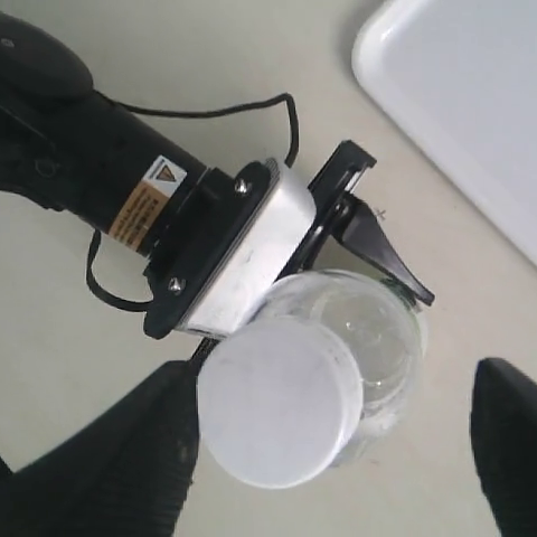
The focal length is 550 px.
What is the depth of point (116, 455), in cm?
8.0
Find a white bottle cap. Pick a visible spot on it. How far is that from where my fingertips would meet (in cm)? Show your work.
Where the fingertips would meet: at (338, 402), depth: about 12.0 cm
White bottle cap: at (279, 385), depth: about 13.0 cm
Forward = object depth - fingertip depth = 13.0 - 12.0 = 1.0 cm
Right of the fingertips: about -1.4 cm
Down from the fingertips: about -0.1 cm
Total distance = sqrt(forward^2 + right^2 + down^2) = sqrt(1.0^2 + (-1.4)^2 + (-0.1)^2) = 1.7 cm
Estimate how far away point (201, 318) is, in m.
0.209
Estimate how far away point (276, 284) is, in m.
0.219
